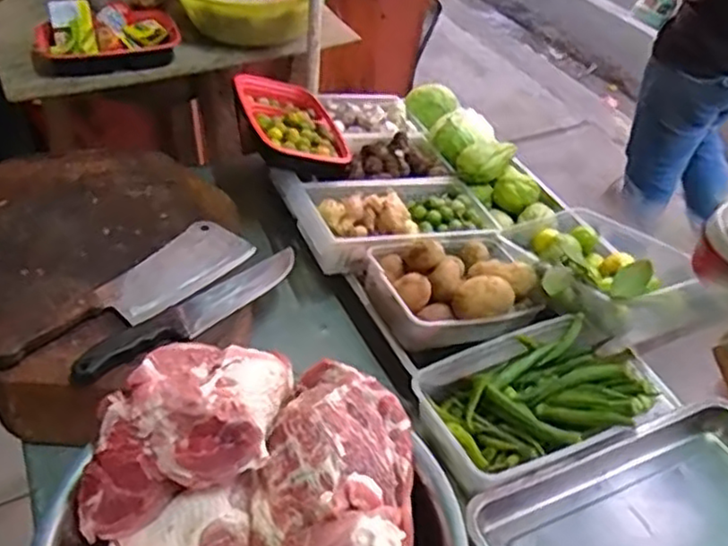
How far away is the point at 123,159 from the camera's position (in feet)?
3.281

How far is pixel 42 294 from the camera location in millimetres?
807

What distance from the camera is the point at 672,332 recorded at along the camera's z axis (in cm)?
195.7

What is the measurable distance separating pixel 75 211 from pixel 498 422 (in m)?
0.622

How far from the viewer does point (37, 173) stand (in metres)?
0.946

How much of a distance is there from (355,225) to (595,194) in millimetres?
1712

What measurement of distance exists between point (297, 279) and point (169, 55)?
0.432 metres

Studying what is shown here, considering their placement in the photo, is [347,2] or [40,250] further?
[347,2]

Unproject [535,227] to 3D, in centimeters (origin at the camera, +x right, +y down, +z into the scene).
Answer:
(25.1, -6.7, 101.8)

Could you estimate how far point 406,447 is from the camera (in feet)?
2.161

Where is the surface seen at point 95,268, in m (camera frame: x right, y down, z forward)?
(-0.336, -0.005, 0.840)

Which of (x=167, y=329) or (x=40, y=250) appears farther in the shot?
(x=40, y=250)

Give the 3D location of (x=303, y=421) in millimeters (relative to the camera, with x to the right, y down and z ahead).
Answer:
(-58, 141, 649)

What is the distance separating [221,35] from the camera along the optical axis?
1.101 m

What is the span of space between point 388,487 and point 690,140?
1.381 m

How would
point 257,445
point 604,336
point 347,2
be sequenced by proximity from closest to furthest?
point 257,445
point 604,336
point 347,2

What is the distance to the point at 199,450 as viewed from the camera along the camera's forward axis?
603 millimetres

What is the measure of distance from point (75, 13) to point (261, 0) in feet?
0.974

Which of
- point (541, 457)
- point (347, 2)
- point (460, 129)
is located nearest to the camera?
point (541, 457)

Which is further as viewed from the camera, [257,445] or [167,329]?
[167,329]

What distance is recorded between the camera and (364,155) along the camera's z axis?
1058 millimetres

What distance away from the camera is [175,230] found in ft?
2.970

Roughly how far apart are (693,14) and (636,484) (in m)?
1.152
